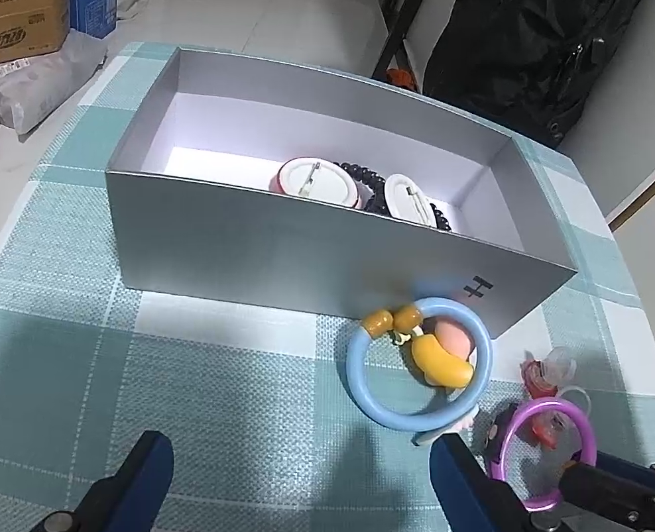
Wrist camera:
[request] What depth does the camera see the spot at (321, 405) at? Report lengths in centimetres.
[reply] roughly 14.9 cm
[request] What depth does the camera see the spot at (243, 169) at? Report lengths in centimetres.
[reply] roughly 21.1 cm
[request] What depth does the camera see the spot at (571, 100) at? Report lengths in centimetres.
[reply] roughly 43.0 cm
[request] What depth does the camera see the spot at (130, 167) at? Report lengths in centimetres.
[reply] roughly 13.1 cm
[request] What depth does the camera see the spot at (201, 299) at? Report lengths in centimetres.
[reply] roughly 16.0 cm
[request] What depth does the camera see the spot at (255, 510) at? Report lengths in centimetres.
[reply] roughly 11.8 cm
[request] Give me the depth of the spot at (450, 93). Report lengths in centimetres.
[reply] roughly 54.1 cm
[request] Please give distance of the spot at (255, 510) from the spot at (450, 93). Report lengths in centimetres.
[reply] roughly 57.8 cm
